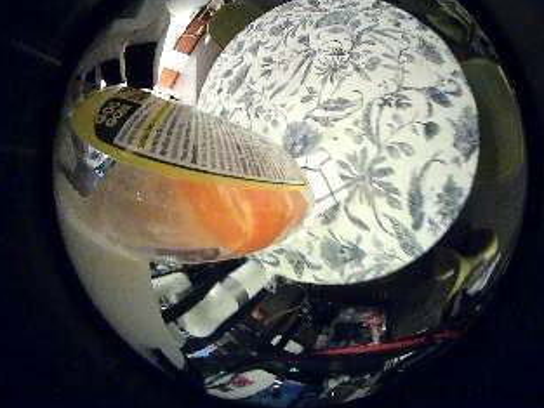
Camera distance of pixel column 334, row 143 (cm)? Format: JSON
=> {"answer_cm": 19.0}
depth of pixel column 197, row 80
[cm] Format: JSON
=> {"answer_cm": 196.2}
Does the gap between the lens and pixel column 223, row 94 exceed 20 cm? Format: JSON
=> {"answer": true}
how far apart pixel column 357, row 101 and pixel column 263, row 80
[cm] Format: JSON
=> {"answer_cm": 24.2}
